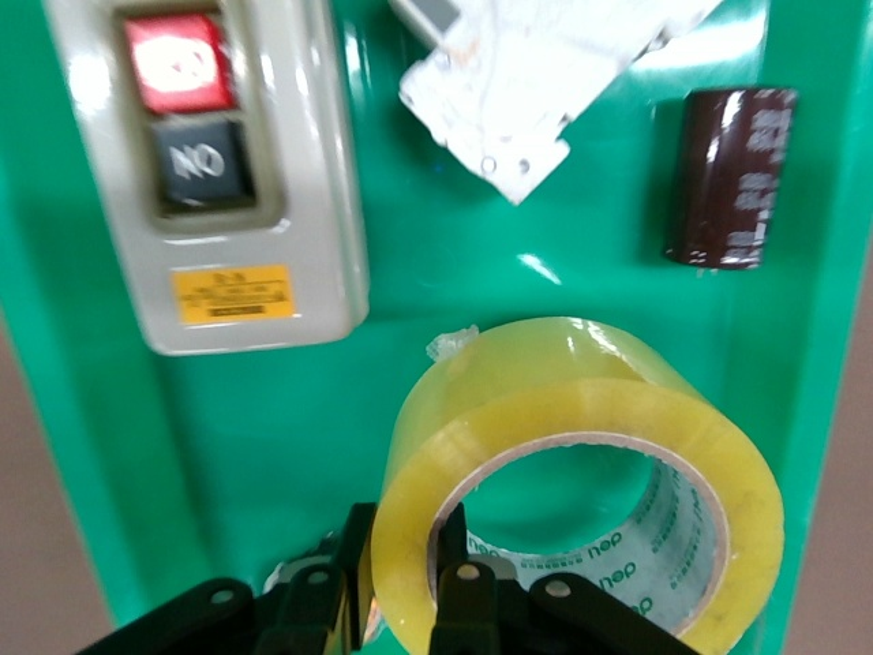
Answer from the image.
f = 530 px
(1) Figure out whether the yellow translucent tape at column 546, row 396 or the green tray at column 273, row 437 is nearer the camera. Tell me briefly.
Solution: The yellow translucent tape is closest.
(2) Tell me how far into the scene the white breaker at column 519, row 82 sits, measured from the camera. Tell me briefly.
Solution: The camera is 13.4 cm from the white breaker at column 519, row 82.
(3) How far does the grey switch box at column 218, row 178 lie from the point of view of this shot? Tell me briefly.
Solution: Close to 12.4 cm.
